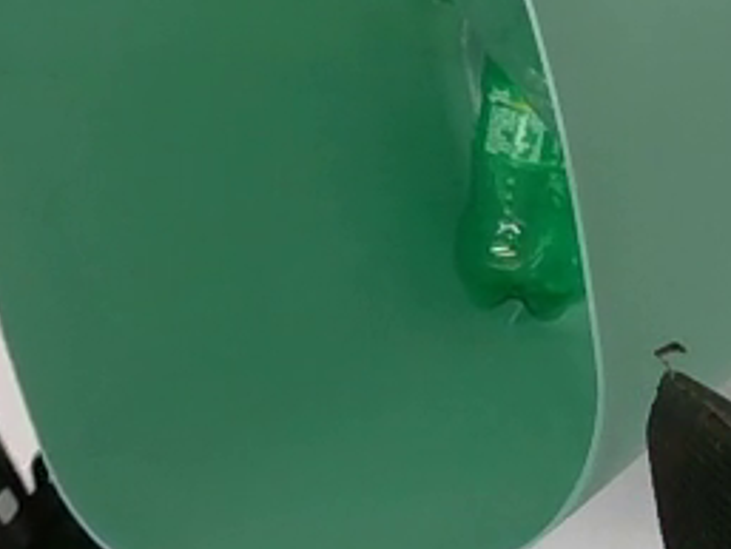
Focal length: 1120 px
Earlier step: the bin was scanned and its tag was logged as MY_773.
(1) Work out how far the green bottle at (x=510, y=203) is from the camera's viewpoint. Give it in millimeters.
Solution: 463
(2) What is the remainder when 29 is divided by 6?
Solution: 5
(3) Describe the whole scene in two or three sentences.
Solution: The camera looks into a smooth green container with rounded corners and a pale rim. A green plastic bottle with a label lies inside, against the right-hand side. Dark parts that look like gripper fingers show at the lower left and lower right edges of the view.
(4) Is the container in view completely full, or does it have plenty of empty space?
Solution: Plenty of empty space
(5) Guess how far point (x=123, y=21) is from the lens. Give it in millimeters.
Solution: 362
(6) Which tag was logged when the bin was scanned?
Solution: MY_773
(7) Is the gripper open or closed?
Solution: Open
